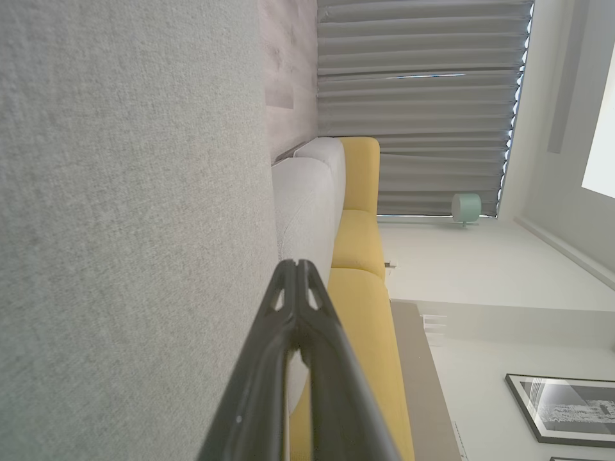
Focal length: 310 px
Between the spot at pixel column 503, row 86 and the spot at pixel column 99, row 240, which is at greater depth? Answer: spot at pixel column 503, row 86
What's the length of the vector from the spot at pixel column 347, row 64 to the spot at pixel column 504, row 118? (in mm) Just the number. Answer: 1706
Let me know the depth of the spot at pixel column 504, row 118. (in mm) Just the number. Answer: 3291
